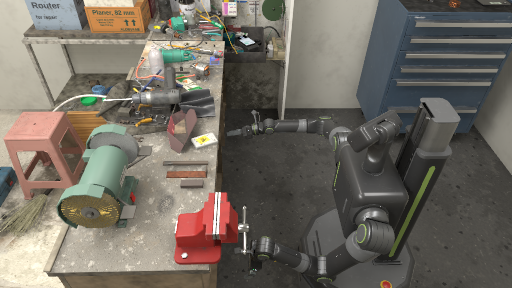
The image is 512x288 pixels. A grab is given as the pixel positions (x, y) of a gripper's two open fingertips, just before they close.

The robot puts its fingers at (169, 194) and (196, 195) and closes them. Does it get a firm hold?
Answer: No

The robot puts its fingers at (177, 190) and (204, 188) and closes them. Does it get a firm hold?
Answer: No

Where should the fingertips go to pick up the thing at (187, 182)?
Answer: [[178, 185], [205, 185]]

